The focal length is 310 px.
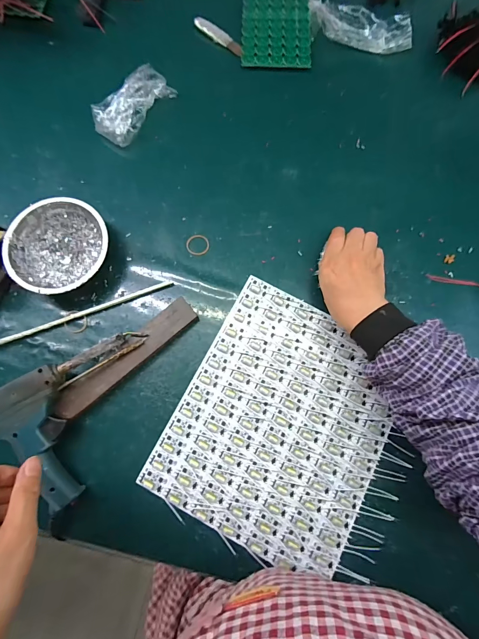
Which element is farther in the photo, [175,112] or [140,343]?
[175,112]

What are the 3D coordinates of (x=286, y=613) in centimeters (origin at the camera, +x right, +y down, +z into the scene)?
(3.0, 18.9, 20.2)

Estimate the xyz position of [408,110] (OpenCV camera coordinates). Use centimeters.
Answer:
(26.8, -33.1, 49.8)

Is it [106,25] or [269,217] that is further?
[106,25]

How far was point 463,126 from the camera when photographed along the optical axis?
0.49 meters

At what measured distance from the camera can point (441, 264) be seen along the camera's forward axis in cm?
44.4

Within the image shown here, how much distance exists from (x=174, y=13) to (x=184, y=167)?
0.30 m

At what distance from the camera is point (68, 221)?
16.95 inches

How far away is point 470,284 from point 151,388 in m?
0.46

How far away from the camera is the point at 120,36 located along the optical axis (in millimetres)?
520

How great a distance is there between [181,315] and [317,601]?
301 millimetres

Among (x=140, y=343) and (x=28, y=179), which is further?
(x=28, y=179)

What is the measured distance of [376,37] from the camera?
513 mm

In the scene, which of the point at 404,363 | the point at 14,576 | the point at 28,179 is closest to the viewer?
the point at 14,576

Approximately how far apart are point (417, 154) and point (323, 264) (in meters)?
0.26

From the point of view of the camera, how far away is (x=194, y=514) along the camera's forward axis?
0.36 m

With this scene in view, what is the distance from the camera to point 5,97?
480 millimetres

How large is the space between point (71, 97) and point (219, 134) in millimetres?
233

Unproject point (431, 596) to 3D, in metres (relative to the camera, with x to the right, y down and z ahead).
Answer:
(0.215, 0.309, 0.351)

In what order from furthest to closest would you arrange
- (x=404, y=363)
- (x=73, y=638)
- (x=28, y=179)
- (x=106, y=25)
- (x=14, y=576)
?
(x=73, y=638)
(x=106, y=25)
(x=28, y=179)
(x=404, y=363)
(x=14, y=576)

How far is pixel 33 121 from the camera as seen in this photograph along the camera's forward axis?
471 millimetres

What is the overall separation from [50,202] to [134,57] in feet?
0.99

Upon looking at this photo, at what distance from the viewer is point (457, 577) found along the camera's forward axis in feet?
1.14
